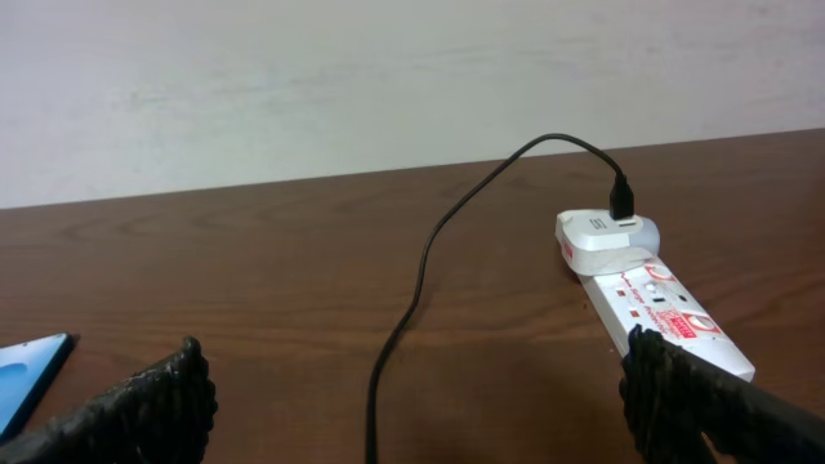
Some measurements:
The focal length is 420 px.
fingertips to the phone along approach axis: 8 in.
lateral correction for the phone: Left.
